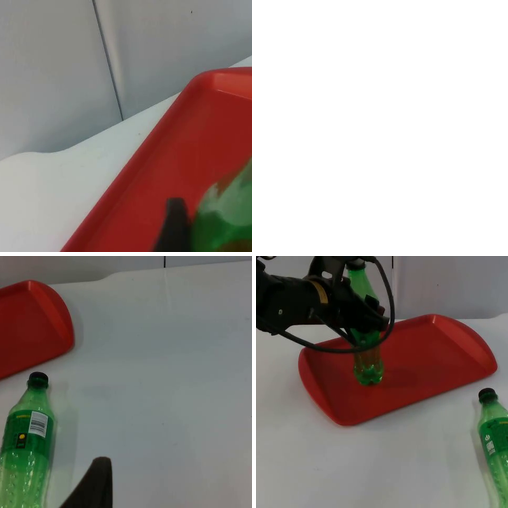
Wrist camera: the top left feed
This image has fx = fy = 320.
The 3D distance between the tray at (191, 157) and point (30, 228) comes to 17 centimetres.
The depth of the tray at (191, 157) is 32 centimetres.
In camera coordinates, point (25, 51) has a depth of 30 centimetres.
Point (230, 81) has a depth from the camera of 37 centimetres.
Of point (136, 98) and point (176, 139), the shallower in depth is point (176, 139).
